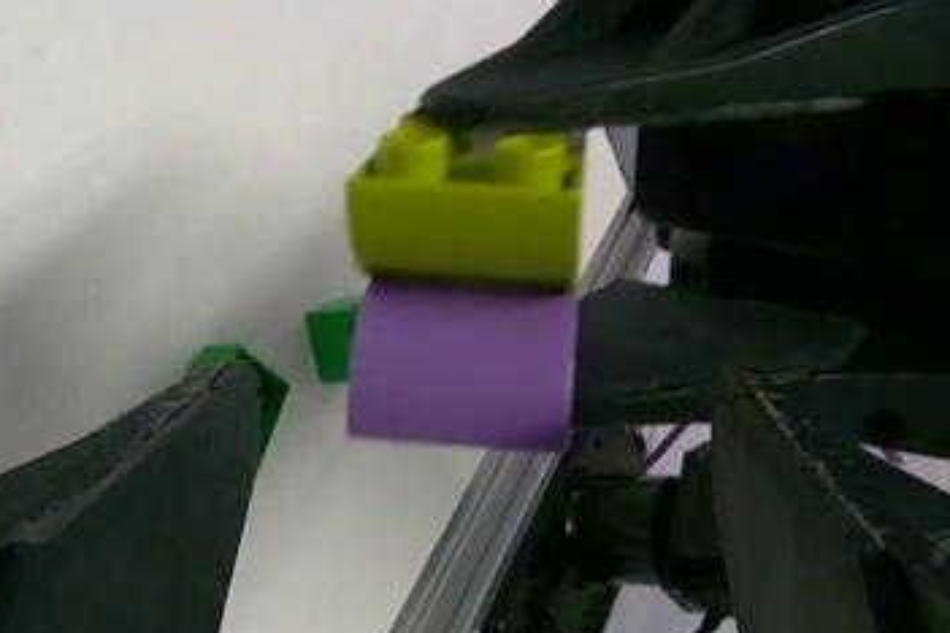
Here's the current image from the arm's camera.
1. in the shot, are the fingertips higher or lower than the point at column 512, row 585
In the shot, the fingertips appear higher than the point at column 512, row 585.
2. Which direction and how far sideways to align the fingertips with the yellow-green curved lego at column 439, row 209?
To line the gripper up with the yellow-green curved lego at column 439, row 209, it needs to move 6 mm to the left.
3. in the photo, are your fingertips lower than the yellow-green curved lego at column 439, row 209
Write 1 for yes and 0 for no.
1.
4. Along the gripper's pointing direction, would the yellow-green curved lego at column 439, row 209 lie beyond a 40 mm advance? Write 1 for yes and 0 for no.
0
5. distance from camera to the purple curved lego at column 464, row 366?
The depth of the purple curved lego at column 464, row 366 is 155 mm.
